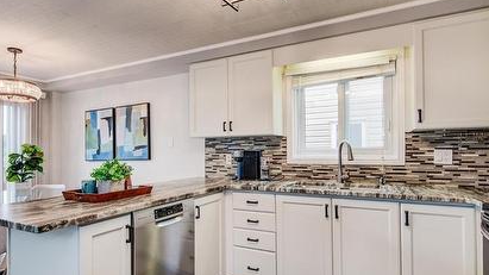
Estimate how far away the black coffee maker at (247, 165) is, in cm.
299.2
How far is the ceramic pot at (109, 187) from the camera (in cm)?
181.2
